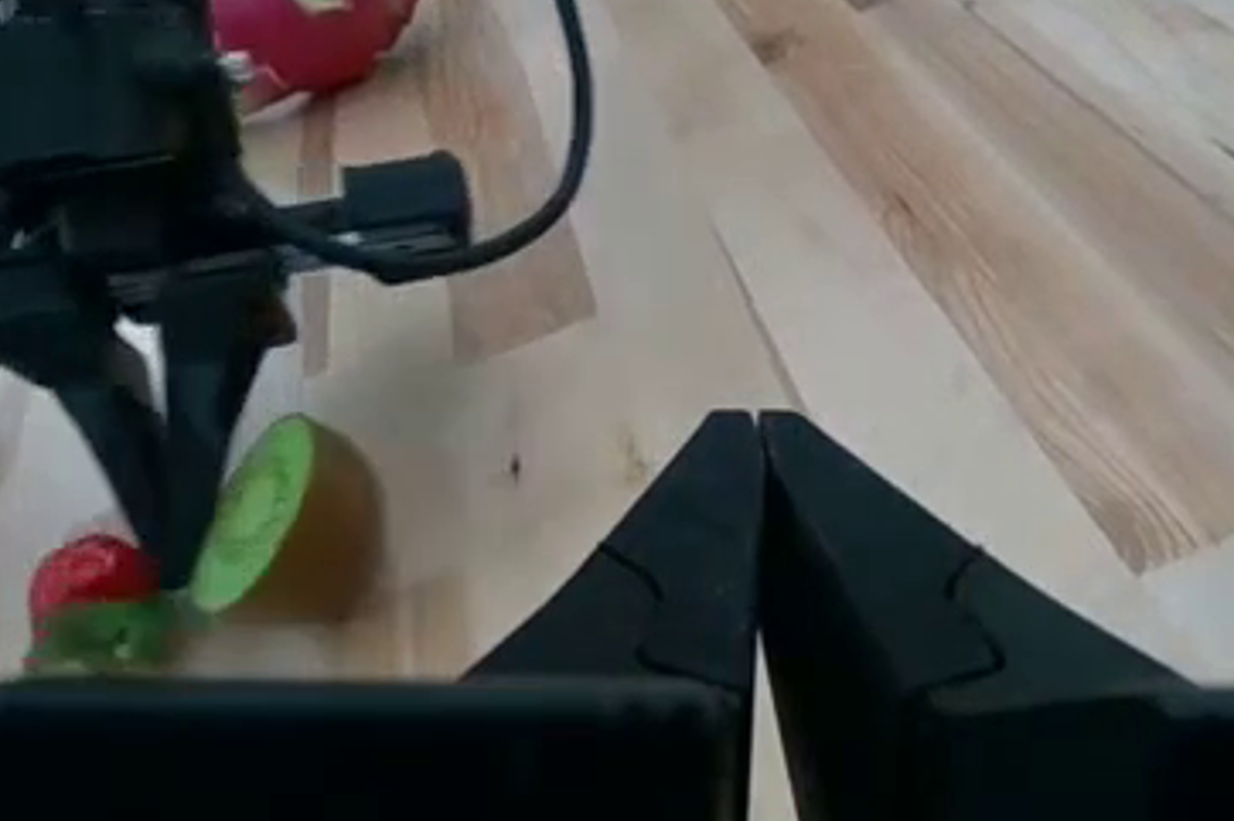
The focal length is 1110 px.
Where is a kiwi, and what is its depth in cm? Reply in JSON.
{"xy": [291, 546], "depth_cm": 25.6}
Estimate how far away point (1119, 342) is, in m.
0.268
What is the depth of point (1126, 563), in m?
0.223
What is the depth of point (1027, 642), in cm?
6.1
